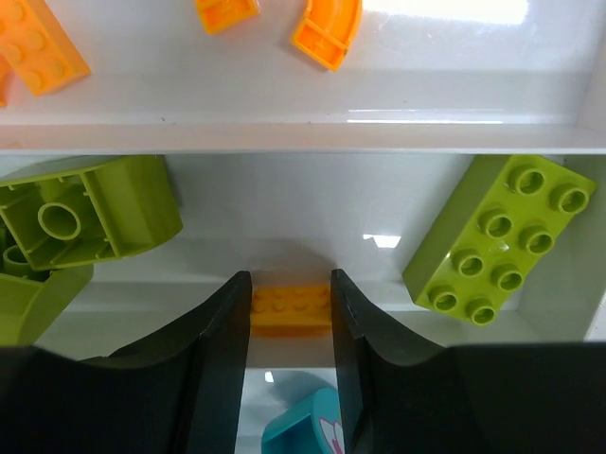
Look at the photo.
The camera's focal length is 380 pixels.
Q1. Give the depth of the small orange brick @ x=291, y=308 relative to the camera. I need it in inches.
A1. About 5.8in from the camera.

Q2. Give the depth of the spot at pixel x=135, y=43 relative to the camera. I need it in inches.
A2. About 4.5in from the camera.

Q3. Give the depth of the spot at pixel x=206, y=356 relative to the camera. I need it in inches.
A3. About 3.1in from the camera.

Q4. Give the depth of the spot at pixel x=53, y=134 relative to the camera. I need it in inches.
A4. About 4.6in from the camera.

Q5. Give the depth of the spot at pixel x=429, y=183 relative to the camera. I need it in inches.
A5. About 5.4in from the camera.

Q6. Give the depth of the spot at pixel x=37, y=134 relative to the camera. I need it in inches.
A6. About 4.6in from the camera.

